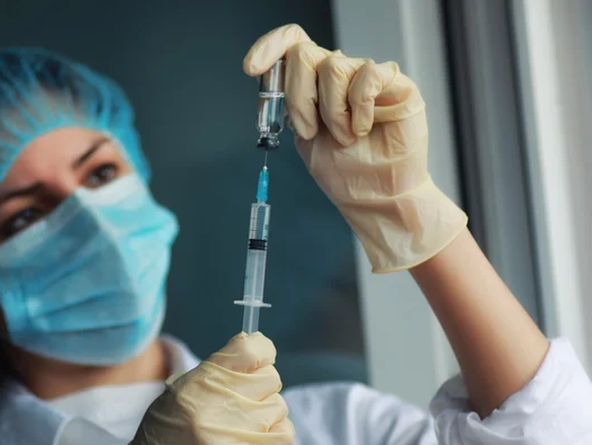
**Question:** For the syringe and the blue surgical cap, whose distance to the camera is larger?
**Answer:** blue surgical cap

**Question:** What's the camera's distance to the latex glove @ 362,147 in centimeters? Leave out the unit.
**Answer:** 64.6

**Question:** ok so the blue face mask and the spot at 406,213, which one is further away from the camera in this shot
**Answer:** blue face mask

